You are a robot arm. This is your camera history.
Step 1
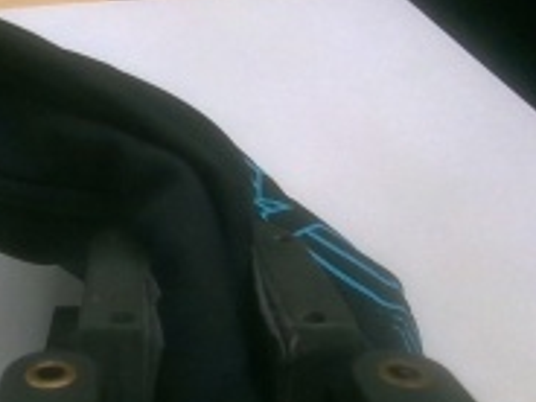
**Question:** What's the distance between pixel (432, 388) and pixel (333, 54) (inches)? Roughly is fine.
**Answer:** Best guess: 15 inches.

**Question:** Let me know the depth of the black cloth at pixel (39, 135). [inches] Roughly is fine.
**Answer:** Its depth is about 5 inches.

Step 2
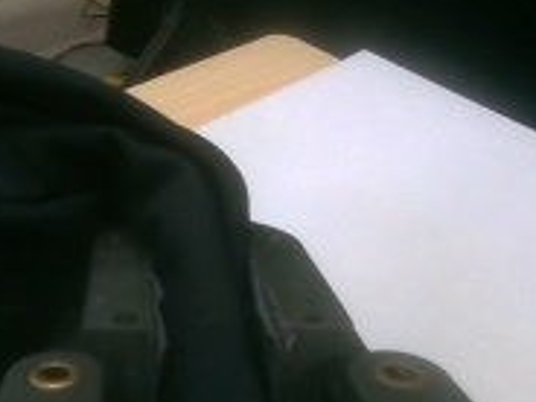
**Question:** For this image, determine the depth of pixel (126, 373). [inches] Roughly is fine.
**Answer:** Looks like 3 inches.

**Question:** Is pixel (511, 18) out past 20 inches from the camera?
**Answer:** yes

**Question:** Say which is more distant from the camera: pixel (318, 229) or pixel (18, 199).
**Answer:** Pixel (318, 229) is deeper.

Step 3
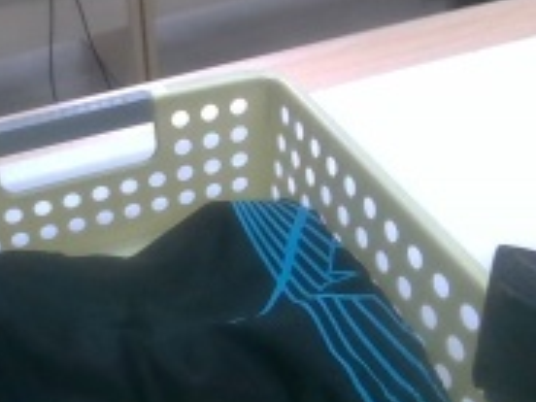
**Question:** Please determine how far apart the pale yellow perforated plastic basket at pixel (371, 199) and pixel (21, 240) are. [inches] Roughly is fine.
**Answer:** Close to 7 inches.

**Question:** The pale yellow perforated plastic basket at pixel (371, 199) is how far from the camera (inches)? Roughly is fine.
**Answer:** I'd estimate 10 inches.

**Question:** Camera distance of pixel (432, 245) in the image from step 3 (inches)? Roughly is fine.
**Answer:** Roughly 9 inches.

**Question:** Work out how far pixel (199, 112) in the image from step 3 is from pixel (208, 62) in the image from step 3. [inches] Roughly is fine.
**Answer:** Around 60 inches.

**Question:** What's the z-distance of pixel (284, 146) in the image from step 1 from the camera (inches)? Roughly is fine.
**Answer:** Roughly 13 inches.

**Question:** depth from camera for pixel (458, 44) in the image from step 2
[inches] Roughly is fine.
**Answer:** The camera is 42 inches from pixel (458, 44) in the image from step 2.

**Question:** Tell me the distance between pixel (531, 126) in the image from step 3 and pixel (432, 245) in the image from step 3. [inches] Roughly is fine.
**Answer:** That's roughly 10 inches.

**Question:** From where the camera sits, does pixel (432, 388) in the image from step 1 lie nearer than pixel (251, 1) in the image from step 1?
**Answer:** yes

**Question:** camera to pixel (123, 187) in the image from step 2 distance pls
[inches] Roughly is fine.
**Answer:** Roughly 4 inches from the viewpoint.

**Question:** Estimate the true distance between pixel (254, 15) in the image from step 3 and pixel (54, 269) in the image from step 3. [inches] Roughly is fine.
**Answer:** Approximately 72 inches.

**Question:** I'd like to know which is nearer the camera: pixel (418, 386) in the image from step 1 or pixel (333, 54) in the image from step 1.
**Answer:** Pixel (418, 386) in the image from step 1.

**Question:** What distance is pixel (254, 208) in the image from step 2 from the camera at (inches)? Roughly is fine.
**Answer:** 18 inches, roughly.

